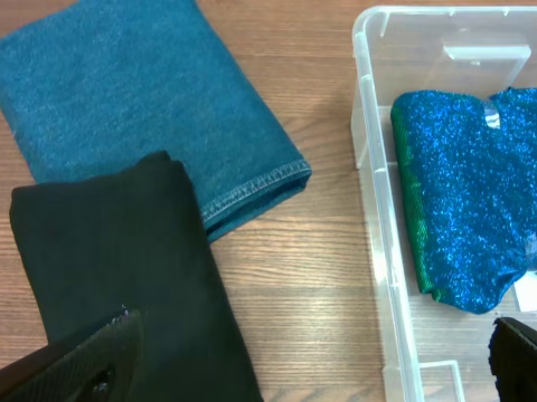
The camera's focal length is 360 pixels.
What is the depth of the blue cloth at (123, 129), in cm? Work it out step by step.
True size ≈ 22.3 cm
Edge pixels: (36, 179), (236, 66)
Apparent size = sqrt((236 - 36)^2 + (179 - 66)^2) = 230 px
Distance from the camera = focal length * true size / apparent size = 360 * 22.3 / 230 = 34.9 cm
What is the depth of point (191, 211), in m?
0.301
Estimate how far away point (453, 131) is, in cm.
36.4
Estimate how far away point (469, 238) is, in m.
0.336
